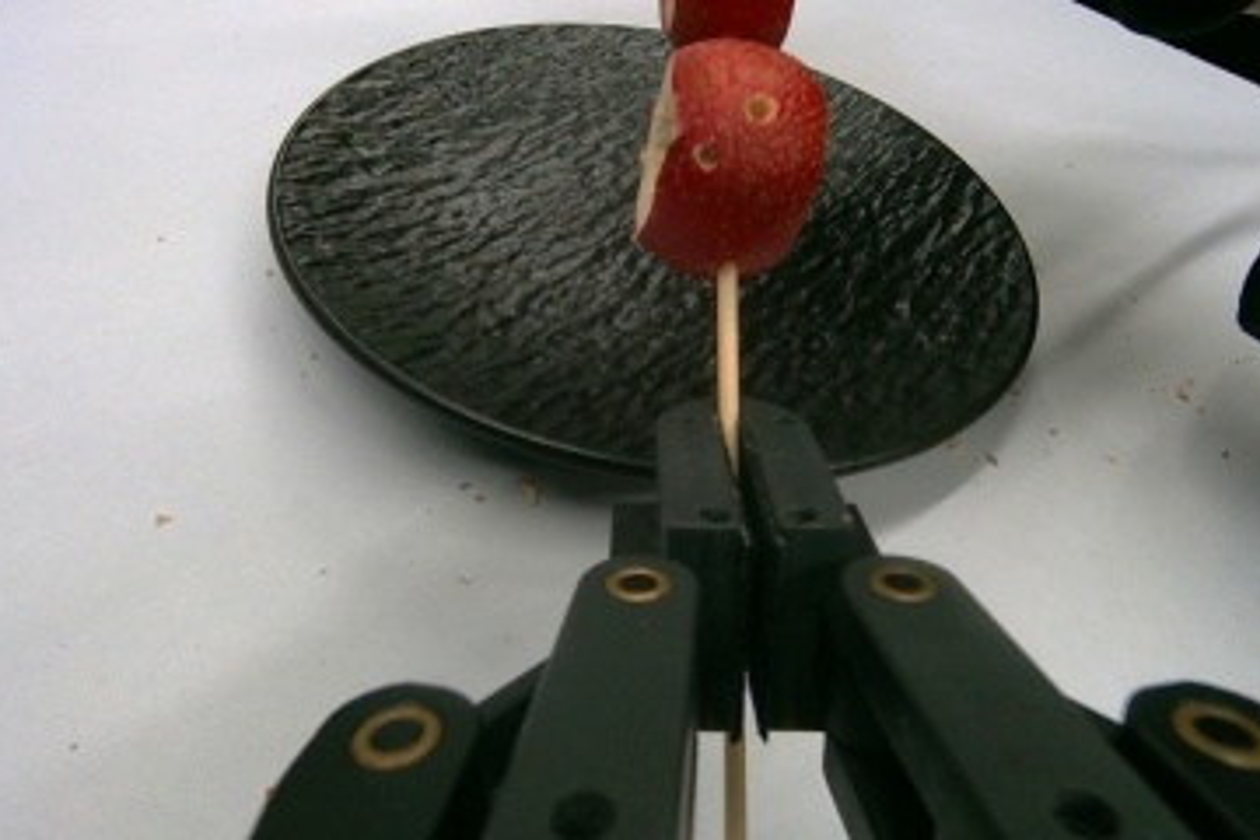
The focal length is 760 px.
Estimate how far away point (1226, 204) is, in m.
0.31
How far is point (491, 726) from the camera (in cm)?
6.3
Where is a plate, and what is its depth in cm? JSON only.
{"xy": [470, 271], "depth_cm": 19.2}
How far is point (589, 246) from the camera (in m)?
0.21
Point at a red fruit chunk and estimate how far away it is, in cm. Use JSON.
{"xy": [736, 145], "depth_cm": 9.6}
